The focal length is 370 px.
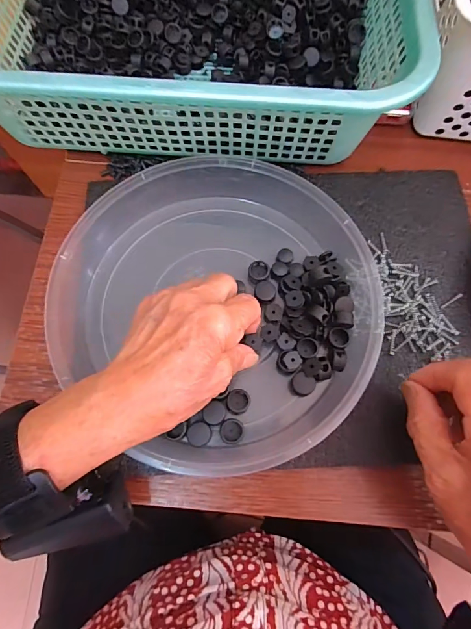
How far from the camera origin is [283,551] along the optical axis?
33.8 centimetres

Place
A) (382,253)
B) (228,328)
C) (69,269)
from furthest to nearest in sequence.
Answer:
(382,253) → (69,269) → (228,328)

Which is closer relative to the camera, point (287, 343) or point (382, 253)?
point (287, 343)

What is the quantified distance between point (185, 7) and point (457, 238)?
35.4 centimetres

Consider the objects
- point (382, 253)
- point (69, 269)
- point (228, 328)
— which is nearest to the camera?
point (228, 328)

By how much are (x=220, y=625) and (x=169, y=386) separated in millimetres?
181

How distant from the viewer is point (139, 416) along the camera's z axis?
0.636ft

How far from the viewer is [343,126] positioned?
0.283 metres

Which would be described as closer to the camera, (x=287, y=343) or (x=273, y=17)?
(x=287, y=343)

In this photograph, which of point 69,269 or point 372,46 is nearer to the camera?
point 69,269

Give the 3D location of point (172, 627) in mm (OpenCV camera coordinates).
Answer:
(-45, 224, 265)

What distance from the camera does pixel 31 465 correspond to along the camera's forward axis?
178mm

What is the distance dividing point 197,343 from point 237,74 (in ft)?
0.989

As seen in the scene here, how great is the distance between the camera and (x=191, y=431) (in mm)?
257

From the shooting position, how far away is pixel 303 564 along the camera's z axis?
314 mm

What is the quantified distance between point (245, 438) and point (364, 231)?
200 millimetres

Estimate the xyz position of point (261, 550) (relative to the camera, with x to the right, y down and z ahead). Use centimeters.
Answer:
(2.3, 21.1, 33.0)

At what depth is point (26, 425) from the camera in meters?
0.192

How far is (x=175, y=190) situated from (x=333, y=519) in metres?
0.290

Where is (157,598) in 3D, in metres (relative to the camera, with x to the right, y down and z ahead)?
(-0.061, 0.223, 0.290)

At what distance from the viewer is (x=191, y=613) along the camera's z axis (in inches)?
10.65

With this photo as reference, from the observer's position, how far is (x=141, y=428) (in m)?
0.194

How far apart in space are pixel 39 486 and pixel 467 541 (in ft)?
0.729
